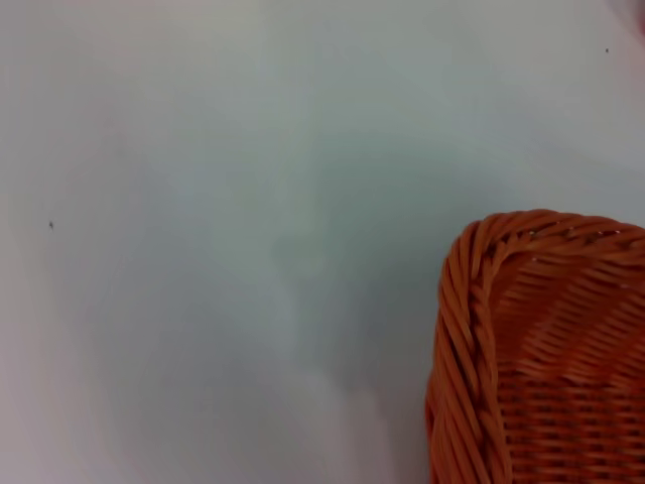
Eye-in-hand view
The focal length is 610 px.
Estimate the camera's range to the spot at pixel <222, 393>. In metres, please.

It's 0.239m away.

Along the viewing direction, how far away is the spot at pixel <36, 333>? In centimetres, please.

23.0cm or so.

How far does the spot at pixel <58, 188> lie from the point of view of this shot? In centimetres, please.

About 25.7cm from the camera.

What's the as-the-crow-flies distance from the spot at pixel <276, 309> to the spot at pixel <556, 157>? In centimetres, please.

Somewhere around 19.1cm.

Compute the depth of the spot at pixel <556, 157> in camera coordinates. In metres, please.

About 0.348m from the camera.

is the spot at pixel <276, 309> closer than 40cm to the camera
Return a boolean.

true

